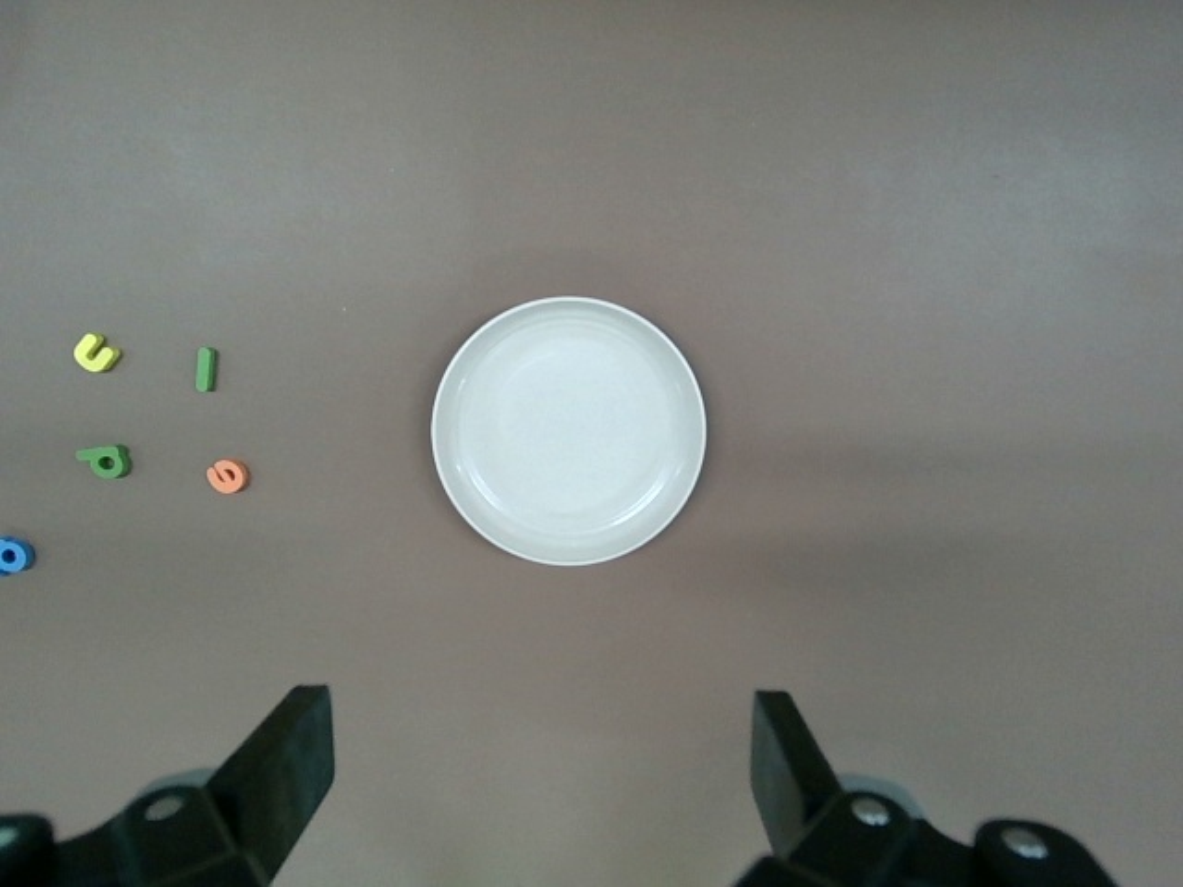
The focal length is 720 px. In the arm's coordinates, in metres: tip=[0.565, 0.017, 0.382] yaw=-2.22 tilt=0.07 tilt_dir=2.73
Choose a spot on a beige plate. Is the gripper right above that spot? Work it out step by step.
Beige plate: at (568, 429)
Where the gripper would land: (568, 433)
Gap right in the image ≈ 0.000 m
Gap up in the image ≈ 0.004 m
Image right, in the arm's axes = (cos(yaw), sin(yaw)) = (cos(-2.22), sin(-2.22)) = (-0.605, -0.797)
Image up, in the arm's axes = (-sin(yaw), cos(yaw)) = (0.797, -0.605)
Move = gap right * image right + gap up * image up = 0.000 * (-0.605, -0.797) + 0.004 * (0.797, -0.605) = (0.003, -0.002) m
Goal = tip + move = (0.565, 0.017) + (0.003, -0.002) = (0.568, 0.015) m
Length of the move = sqrt(0.003^2 + (-0.002)^2) = 0.004 m
Lined up (within 0.02 m)? 0.004 < 0.02, so yes
